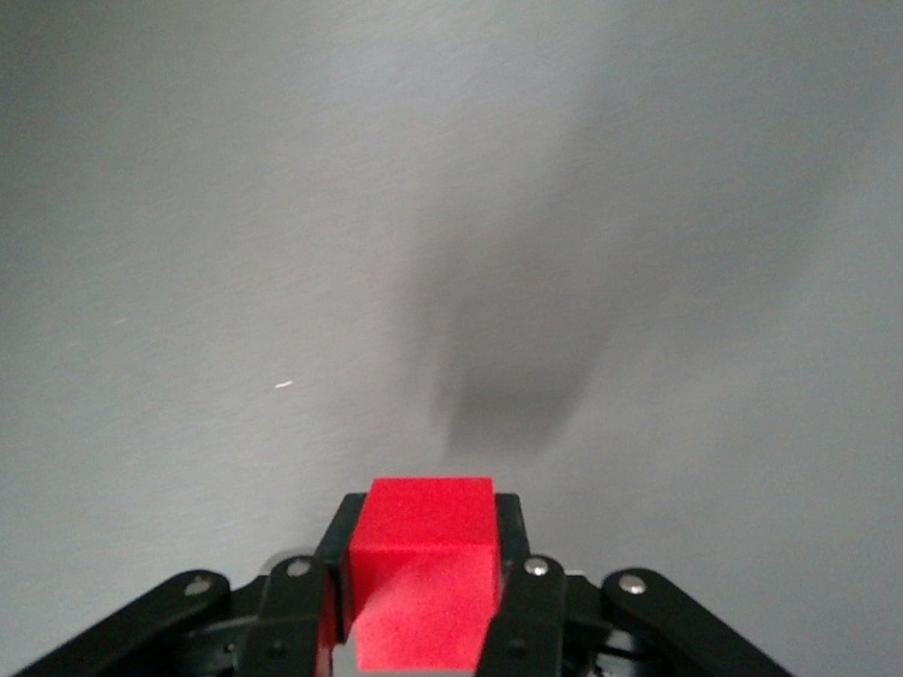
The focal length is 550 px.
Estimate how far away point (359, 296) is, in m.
0.20
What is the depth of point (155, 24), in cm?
18.8
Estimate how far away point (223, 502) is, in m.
0.22
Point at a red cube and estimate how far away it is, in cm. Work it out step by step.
Location: (425, 542)
Edges: (352, 574), (498, 574)
Span in pixels = 498 - 352 = 146 px
Actual span: about 3.3 cm
Distance from the camera = focal length * actual span / span in pixels = 550 * 3.3 / 146 = 12.4 cm
